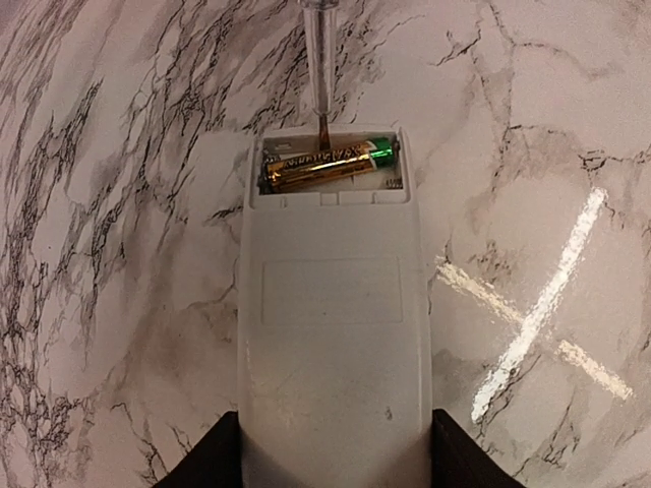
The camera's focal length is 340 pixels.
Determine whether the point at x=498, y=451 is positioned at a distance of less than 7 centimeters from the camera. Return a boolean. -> False
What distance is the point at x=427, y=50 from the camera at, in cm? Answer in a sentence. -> The camera sees the point at x=427, y=50 at a depth of 12.1 centimeters.
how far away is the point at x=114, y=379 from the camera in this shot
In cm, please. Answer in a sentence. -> The camera is separated from the point at x=114, y=379 by 15.3 centimeters.
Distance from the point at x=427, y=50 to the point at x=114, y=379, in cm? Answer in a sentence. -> The vector from the point at x=114, y=379 to the point at x=427, y=50 has a length of 22.2 centimeters.
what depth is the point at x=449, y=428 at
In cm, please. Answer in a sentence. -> The point at x=449, y=428 sits 7.8 centimeters from the camera.
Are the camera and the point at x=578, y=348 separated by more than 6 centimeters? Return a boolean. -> True
